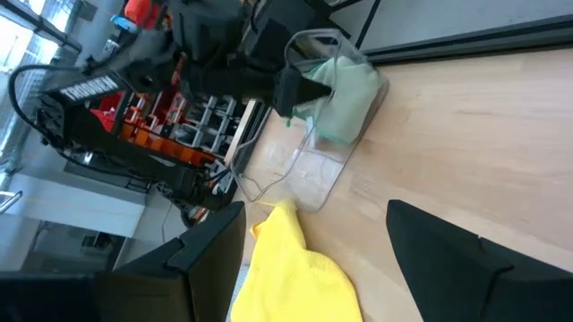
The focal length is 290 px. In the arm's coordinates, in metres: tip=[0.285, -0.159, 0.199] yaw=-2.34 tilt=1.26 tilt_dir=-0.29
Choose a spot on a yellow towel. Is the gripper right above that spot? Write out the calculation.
Yellow towel: pixel (297, 289)
Where the gripper would land: (544, 292)
Error right in the picture ≈ -0.253 m
Error up in the picture ≈ 0.047 m
Picture right, in the arm's axes = (cos(yaw), sin(yaw)) = (cos(-2.34), sin(-2.34)) = (-0.696, -0.718)
Picture up, in the arm's axes = (-sin(yaw), cos(yaw)) = (0.718, -0.696)
Move = error right × picture right + error up × picture up = -0.253 × (-0.696, -0.718) + 0.047 × (0.718, -0.696) = (0.210, 0.149) m
New position = tip + move = (0.285, -0.159) + (0.210, 0.149) = (0.495, -0.010) m
Distance to move = √(0.210² + 0.149²) = 0.257 m
Lined up (within 0.02 m)? 0.257 ≥ 0.02, so no
